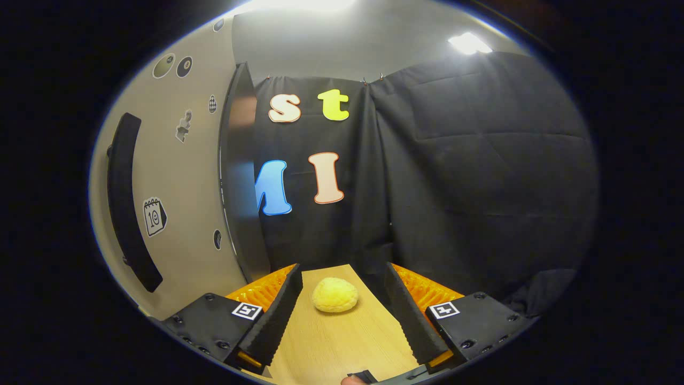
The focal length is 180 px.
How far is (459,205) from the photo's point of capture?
57.4 cm

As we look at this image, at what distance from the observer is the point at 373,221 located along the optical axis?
0.87 meters

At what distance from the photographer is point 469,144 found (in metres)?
0.51

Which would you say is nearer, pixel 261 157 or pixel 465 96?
pixel 465 96

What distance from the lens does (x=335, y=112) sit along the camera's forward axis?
2.844 feet

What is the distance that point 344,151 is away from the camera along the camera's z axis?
2.863 ft

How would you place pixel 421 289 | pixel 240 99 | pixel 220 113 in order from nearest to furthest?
pixel 421 289 < pixel 220 113 < pixel 240 99

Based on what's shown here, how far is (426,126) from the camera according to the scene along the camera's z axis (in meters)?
0.66

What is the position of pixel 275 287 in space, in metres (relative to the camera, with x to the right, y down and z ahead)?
(-0.047, 0.072, 0.096)

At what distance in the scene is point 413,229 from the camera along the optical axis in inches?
29.12

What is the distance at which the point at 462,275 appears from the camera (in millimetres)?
536

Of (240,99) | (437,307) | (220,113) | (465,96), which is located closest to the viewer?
(437,307)

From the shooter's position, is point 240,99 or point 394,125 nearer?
point 240,99

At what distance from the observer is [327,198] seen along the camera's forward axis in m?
0.84

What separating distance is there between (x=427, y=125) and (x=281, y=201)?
0.79 meters

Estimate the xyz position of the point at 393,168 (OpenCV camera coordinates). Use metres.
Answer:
(0.245, -0.156, 0.805)

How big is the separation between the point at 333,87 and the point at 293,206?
0.85 meters

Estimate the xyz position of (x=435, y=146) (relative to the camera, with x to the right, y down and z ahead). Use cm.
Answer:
(39.9, -24.9, 63.6)

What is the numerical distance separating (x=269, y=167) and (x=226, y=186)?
506 millimetres

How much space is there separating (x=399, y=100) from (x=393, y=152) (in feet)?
1.13

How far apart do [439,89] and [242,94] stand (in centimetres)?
80.9

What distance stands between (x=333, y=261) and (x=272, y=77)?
1.33 meters

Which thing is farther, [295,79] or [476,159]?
[295,79]
